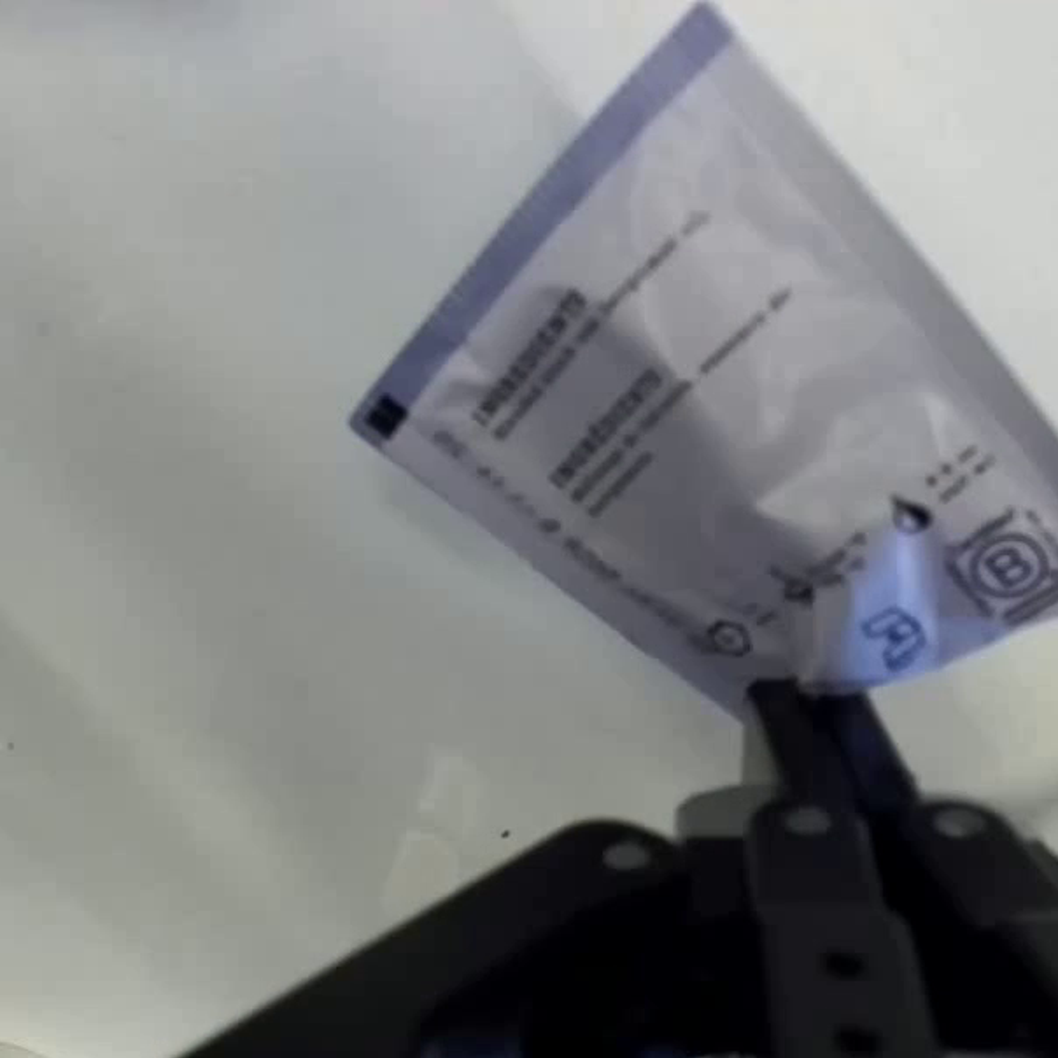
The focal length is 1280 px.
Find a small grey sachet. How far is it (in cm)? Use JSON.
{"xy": [747, 368], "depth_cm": 14.5}
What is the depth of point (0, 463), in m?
0.228
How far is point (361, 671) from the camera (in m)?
0.242
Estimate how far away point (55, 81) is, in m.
0.190
